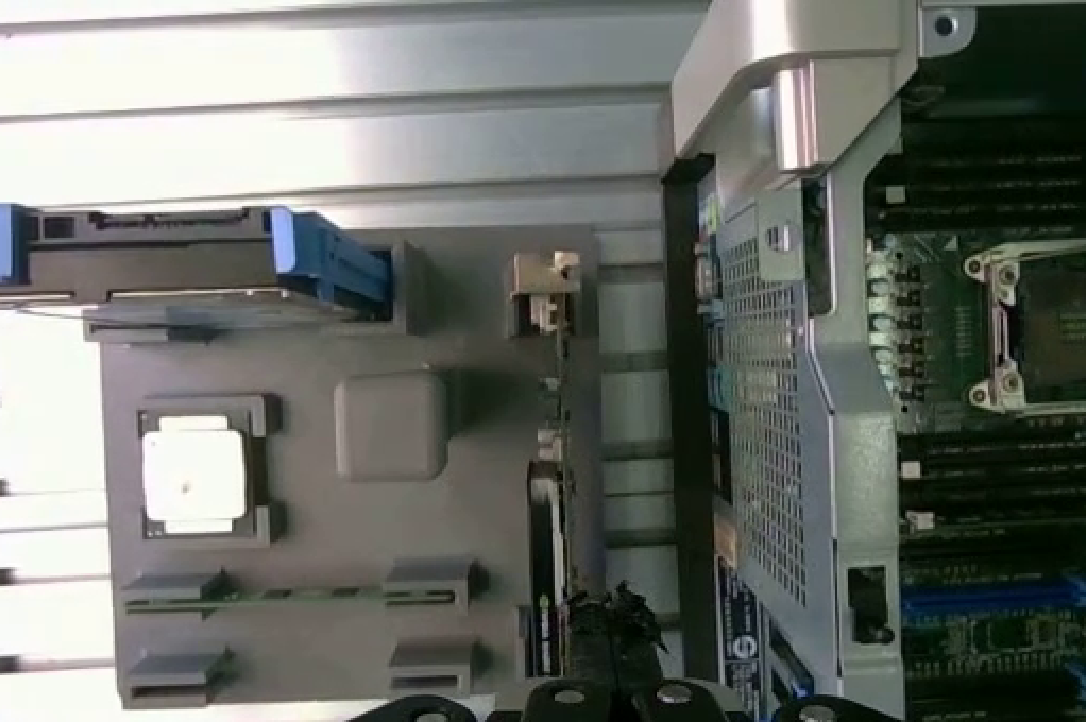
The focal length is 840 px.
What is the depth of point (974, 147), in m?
0.355
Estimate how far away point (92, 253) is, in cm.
21.5
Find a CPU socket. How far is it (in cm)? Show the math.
Location: (1084, 332)
Endpoints: (1072, 240), (1077, 412)
Apparent span = √((1077 - 1072)² + (412 - 240)²) = 172 px
Actual span ≈ 7.5 cm
Distance from the camera = focal length × actual span / apparent span = 840 × 7.5 / 172 = 36.6 cm
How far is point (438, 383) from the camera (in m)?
0.232
